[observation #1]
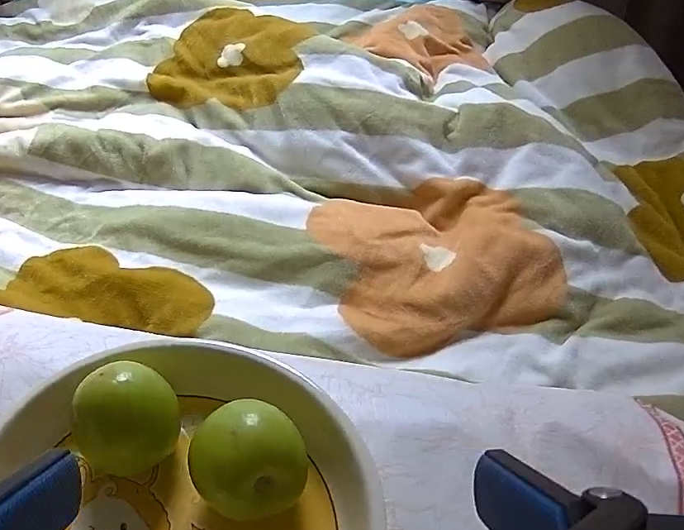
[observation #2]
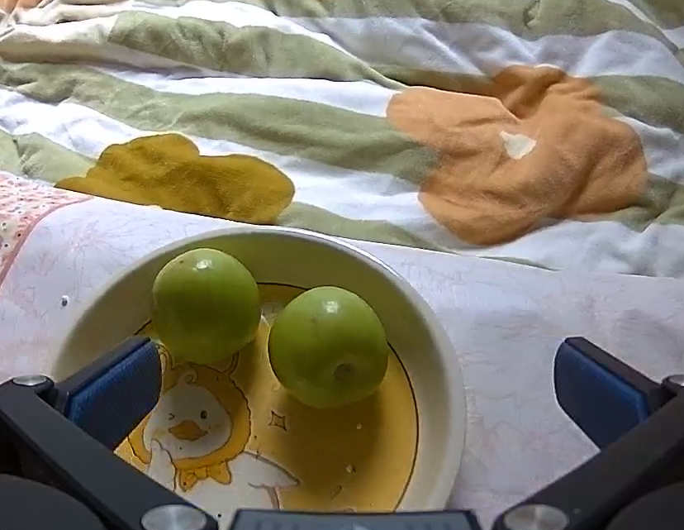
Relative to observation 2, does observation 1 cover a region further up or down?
up
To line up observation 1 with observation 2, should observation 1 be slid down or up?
up
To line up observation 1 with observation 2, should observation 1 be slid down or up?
up
